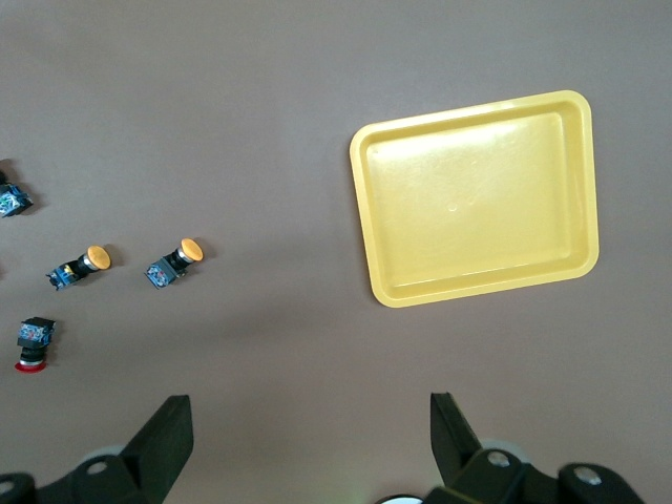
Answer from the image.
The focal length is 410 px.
The yellow tray measures 33 centimetres across.
